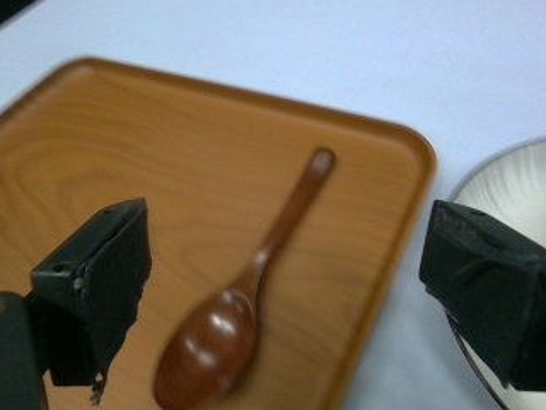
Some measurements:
Operator: Between the surface at column 86, row 93 and the spoon at pixel column 275, row 231, which is at greater depth?
A) the spoon at pixel column 275, row 231
B) the surface at column 86, row 93
Robot: B)
Operator: depth from camera for the surface at column 383, row 193
A) 6.2 in
B) 14.4 in
C) 9.4 in
Robot: C)
Operator: hey which is further back, the surface at column 377, row 219 or the surface at column 226, row 366
A) the surface at column 226, row 366
B) the surface at column 377, row 219
Robot: B)
Operator: How far is the surface at column 538, row 87 from me, looking through this camera?
A) 25.9 in
B) 11.0 in
C) 16.8 in
Robot: B)
Operator: Calculate the distance from the surface at column 538, row 87 to the spoon at pixel column 275, row 231.
A) 8.6 in
B) 21.2 in
C) 13.5 in
Robot: A)
